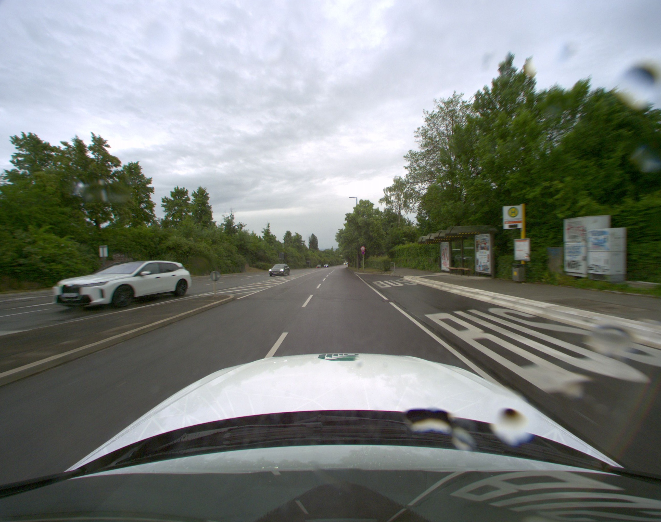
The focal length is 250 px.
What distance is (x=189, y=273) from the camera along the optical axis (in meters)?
12.7

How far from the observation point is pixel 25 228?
16435mm

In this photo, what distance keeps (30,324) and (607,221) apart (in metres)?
17.2

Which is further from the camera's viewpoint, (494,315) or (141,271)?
(141,271)

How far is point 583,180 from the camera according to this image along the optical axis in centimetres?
914

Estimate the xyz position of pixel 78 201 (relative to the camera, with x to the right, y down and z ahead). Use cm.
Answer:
(-2232, -493, 2148)

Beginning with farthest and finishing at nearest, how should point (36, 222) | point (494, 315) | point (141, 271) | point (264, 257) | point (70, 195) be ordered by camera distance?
point (264, 257)
point (70, 195)
point (36, 222)
point (141, 271)
point (494, 315)

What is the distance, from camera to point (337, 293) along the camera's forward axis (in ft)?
38.8

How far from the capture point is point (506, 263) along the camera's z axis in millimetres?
11795

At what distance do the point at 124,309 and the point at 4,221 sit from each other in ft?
53.7

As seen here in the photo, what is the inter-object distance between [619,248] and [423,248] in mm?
15620

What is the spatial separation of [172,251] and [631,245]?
34217mm

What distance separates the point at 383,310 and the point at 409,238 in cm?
3387

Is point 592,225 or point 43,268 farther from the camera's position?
point 43,268

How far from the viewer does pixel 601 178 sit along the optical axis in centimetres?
921

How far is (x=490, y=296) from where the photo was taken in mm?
8063

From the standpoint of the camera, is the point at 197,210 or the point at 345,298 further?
the point at 197,210

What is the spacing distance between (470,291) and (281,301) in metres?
7.09

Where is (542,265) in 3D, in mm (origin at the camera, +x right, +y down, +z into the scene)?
(8102, 217, 9690)

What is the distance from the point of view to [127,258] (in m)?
24.0

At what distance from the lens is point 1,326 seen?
6169 mm

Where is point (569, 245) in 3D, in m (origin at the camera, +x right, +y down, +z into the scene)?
(8.26, -0.49, 8.71)

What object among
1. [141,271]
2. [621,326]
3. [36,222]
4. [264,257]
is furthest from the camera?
[264,257]
